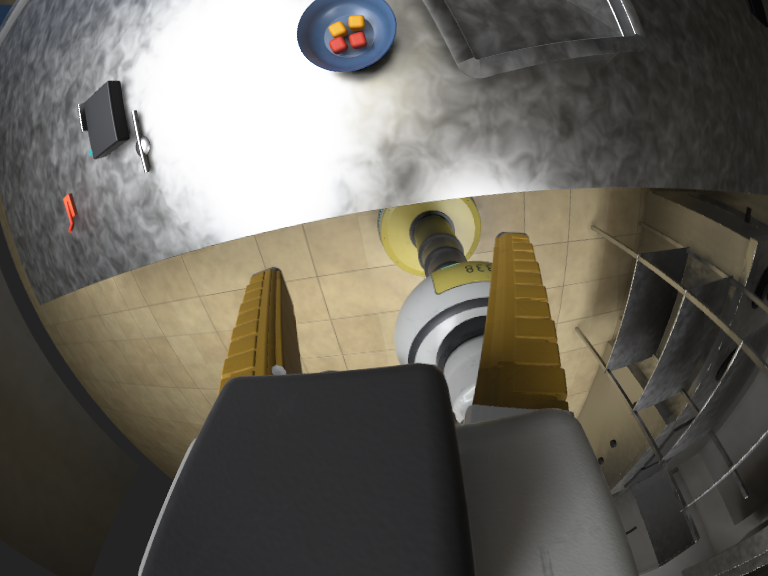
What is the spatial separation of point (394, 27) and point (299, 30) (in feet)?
0.563

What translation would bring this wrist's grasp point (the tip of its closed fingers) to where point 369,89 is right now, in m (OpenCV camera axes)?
(-0.030, -0.370, 0.314)

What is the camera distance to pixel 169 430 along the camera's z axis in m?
2.776

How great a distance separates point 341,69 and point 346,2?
15.6cm

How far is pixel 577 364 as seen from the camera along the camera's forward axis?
200.5 centimetres

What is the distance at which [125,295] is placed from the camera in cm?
179.6

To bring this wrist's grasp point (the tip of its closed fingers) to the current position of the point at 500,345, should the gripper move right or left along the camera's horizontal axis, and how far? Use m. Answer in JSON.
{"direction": "right", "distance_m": 0.030}

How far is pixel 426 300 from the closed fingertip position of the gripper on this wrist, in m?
0.384

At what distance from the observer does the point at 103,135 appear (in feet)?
1.445

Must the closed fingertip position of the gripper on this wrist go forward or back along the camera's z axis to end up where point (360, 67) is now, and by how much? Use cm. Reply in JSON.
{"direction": "forward", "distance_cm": 24.9}

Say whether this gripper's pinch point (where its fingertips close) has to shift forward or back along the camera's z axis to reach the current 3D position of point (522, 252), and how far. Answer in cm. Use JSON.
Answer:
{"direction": "back", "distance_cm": 4.4}

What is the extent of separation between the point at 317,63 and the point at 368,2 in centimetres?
16.2

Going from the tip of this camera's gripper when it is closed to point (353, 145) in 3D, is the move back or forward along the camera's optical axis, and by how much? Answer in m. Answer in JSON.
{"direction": "forward", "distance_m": 0.370}

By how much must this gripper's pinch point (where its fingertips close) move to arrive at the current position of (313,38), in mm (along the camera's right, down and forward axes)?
(-137, -464, 246)

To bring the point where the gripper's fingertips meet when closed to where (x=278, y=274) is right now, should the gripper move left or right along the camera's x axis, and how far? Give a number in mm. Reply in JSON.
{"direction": "left", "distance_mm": 62}

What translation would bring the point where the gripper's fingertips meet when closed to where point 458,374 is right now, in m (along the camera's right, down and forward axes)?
(0.114, 0.145, 0.272)

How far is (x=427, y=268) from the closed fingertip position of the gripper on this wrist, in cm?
78.1

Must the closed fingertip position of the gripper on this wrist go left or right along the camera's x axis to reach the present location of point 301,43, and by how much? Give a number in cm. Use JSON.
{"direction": "left", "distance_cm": 15.2}

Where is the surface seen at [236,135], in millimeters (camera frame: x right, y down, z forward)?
(-314, -324, 522)

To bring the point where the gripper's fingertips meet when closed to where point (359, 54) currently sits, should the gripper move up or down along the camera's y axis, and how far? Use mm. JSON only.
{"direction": "up", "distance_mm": 432}
